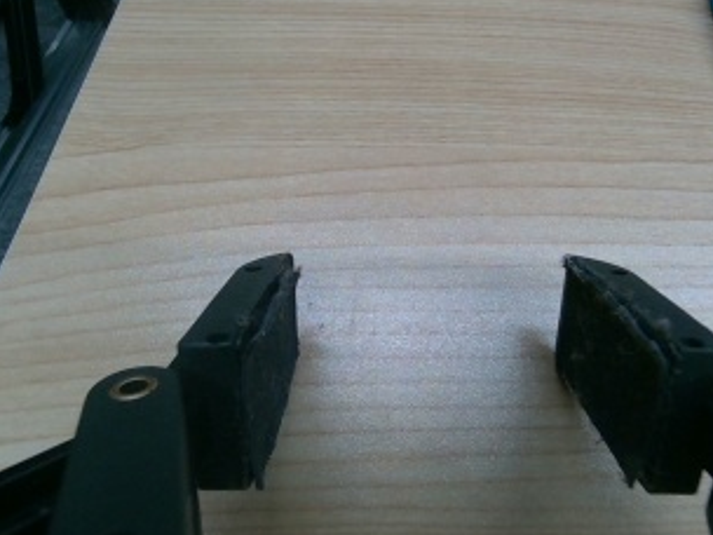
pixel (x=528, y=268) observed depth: 12 centimetres.
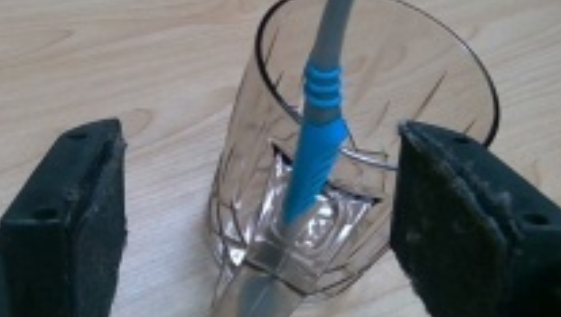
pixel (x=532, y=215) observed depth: 8 centimetres.
